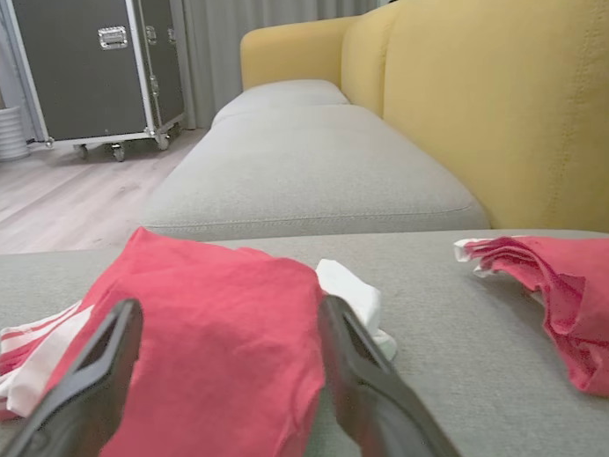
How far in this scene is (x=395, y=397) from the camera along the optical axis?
0.079m

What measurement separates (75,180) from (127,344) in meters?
2.528

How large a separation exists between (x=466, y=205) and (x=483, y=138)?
0.446 feet

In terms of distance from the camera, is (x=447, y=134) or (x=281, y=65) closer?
(x=447, y=134)

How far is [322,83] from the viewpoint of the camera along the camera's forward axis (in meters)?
2.506

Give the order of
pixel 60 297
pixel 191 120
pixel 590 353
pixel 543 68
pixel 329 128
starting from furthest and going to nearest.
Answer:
pixel 191 120, pixel 329 128, pixel 543 68, pixel 60 297, pixel 590 353

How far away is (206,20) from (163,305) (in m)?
3.722

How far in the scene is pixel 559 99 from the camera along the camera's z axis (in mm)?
598

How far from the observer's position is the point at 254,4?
3.432m

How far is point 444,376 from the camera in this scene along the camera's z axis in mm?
264

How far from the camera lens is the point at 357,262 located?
16.04 inches

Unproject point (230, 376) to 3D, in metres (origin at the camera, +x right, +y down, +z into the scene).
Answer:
(-0.029, 0.059, 0.165)

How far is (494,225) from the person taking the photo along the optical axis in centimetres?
72.3

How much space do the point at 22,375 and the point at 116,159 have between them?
279.4cm

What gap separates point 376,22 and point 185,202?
1.369 metres

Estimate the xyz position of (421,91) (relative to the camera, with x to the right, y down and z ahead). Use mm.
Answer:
(274, -328, 1157)

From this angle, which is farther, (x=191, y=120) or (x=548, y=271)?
(x=191, y=120)

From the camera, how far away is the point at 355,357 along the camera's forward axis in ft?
0.290

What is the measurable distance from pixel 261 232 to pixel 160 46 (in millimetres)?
2657

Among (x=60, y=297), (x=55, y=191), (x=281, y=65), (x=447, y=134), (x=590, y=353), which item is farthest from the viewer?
(x=281, y=65)

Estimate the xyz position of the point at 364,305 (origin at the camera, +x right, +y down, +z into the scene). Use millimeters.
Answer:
(35, 46, 266)

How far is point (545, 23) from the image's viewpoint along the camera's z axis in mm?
620

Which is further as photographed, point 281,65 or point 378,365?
point 281,65
